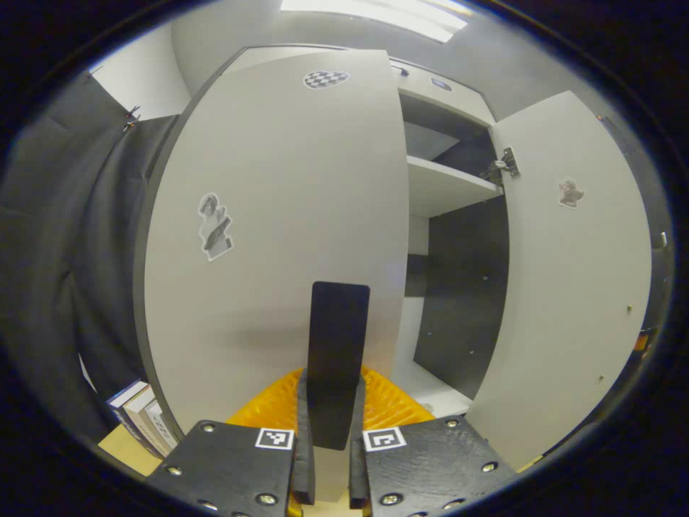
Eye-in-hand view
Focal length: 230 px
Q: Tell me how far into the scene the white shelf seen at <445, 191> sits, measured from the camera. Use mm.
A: 347 mm
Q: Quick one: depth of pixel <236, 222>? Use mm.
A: 171 mm
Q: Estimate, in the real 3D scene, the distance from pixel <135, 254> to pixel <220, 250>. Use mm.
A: 92 mm
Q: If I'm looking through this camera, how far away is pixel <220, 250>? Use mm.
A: 166 mm
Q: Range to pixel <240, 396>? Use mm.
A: 156 mm
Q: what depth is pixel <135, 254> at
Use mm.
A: 144 mm
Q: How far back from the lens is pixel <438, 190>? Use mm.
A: 348 mm
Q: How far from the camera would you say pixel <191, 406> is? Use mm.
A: 141 mm
